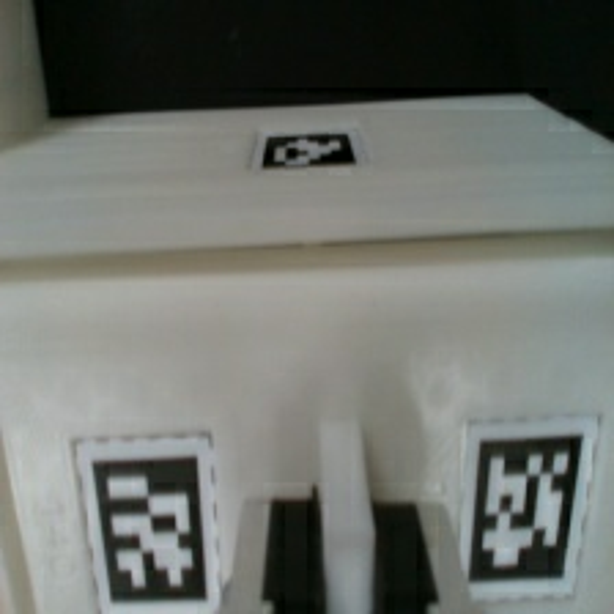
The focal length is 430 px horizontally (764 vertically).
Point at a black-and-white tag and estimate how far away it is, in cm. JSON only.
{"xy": [149, 502], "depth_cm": 7.1}
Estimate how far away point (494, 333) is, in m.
0.069
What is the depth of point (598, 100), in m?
0.125
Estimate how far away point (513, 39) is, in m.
0.120
